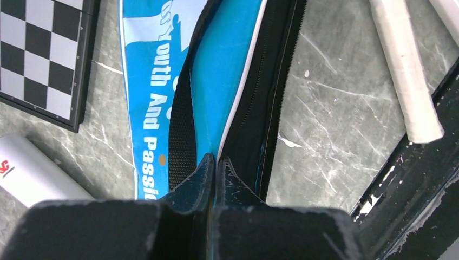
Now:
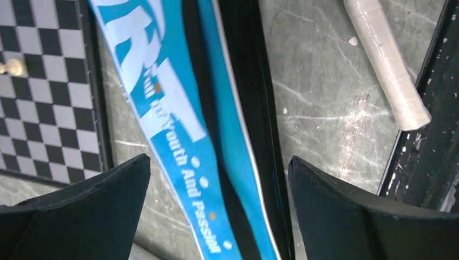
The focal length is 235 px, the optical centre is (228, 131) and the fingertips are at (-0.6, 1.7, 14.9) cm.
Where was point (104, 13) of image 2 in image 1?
out of view
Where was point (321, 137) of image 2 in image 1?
[334, 112]
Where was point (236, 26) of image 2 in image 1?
out of view
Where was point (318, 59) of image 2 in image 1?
[359, 25]
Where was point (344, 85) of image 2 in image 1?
[376, 60]
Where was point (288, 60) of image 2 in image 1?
[328, 18]
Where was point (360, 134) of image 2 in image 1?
[375, 117]
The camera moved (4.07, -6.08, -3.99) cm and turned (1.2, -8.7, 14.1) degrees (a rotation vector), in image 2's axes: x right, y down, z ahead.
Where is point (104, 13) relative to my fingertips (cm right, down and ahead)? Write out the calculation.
Match in image 1: out of view, so can't triangulate
Depth by eye ≈ 26.7 cm
Right of the camera ≈ -14.3 cm
Down from the camera ≈ -13.6 cm
From the fingertips = (right, down, depth) - fingertips = (-14.3, -13.6, 26.7) - (-0.6, 1.7, 14.9) = (-13.7, -15.3, 11.8) cm
Between the fingers? no
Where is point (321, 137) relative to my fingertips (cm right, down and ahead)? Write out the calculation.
Match in image 1: (334, 112)
Lens distortion: small
With the camera's turn undone = (334, 112) rotated by (-1.2, 8.7, -14.1) degrees = (372, 84)
Shift in y = 84 - 137 = -53 px
Pixels from centre = 84 - 131 = -47 px
Depth = (focal length × move down - pixels from centre × move ahead) / shift = (235 × (-6.08) - (-47) × (-3.99)) / (-53) = (-1428.8 - 187.53) / (-53) = -1616.33 / (-53) = 30.5 cm
Right of the camera = (x - centre x) × depth / focal length = (321 - 228) × 30.5 / 235 = 12.1 cm
Down from the camera = (y - centre y) × depth / focal length = (137 - 131) × 30.5 / 235 = 0.8 cm
From the fingertips = (right, down, depth) - fingertips = (12.1, 0.8, 30.5) - (-0.6, 1.7, 14.9) = (12.7, -0.9, 15.6) cm
Between the fingers? no
